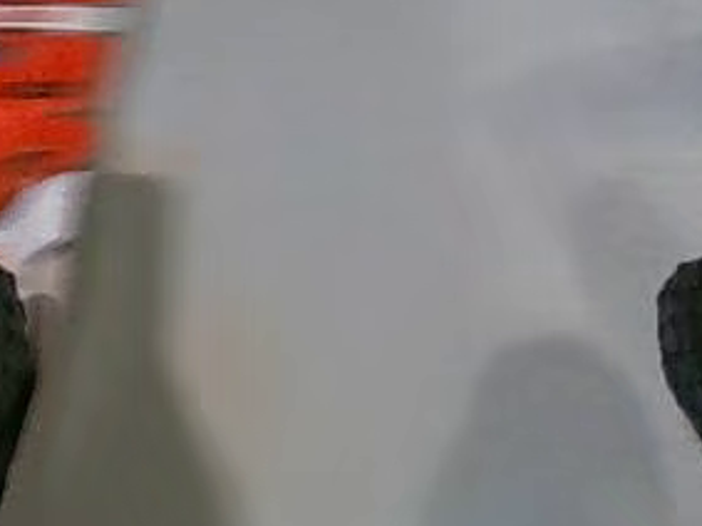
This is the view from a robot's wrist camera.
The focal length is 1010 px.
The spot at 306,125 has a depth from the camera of 15.0 centimetres.
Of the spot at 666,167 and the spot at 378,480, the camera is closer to the spot at 378,480.
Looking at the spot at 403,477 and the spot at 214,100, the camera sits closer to the spot at 403,477.
